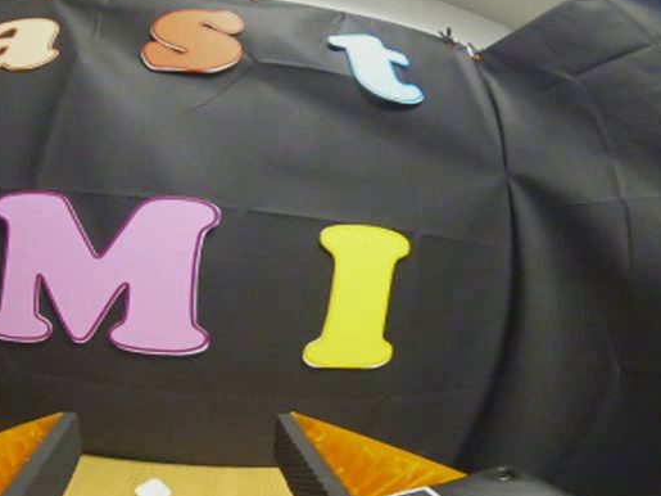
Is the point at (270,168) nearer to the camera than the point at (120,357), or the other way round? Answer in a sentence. Pretty sure it's the point at (120,357).
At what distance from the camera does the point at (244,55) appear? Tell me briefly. Roughly 63.0 centimeters.
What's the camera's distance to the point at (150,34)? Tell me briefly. About 58.0 centimeters.
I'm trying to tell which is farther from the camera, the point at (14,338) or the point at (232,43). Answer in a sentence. My answer is the point at (232,43).
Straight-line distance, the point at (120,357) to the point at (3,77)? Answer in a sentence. I get 63.5 centimeters.
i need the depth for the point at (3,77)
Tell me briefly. Somewhere near 45.6 centimeters.
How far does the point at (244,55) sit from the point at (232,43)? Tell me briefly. Close to 4.7 centimeters.
